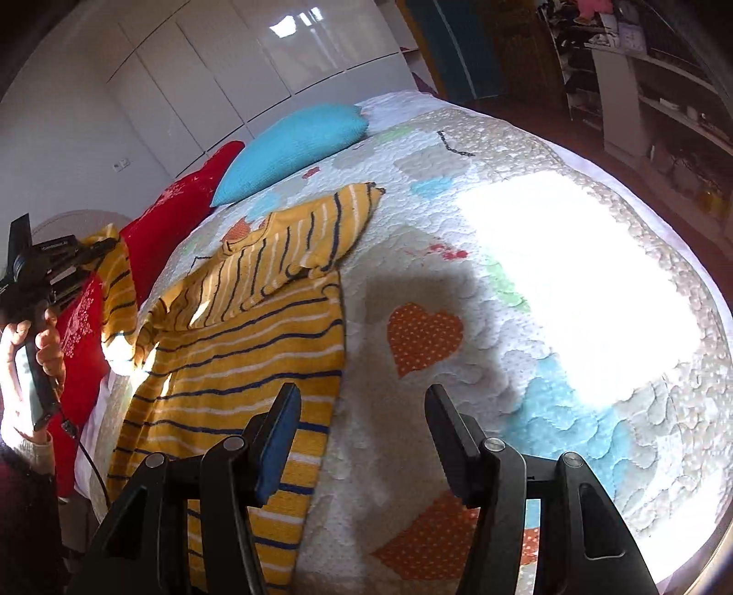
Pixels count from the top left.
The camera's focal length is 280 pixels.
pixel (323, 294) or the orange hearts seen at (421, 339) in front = orange hearts seen at (421, 339)
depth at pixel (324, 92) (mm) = 1522
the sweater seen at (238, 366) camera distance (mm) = 246
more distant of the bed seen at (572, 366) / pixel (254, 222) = pixel (254, 222)
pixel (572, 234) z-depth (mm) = 182
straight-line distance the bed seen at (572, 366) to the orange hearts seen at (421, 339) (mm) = 104
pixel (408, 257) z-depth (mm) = 250
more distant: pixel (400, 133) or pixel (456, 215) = pixel (400, 133)
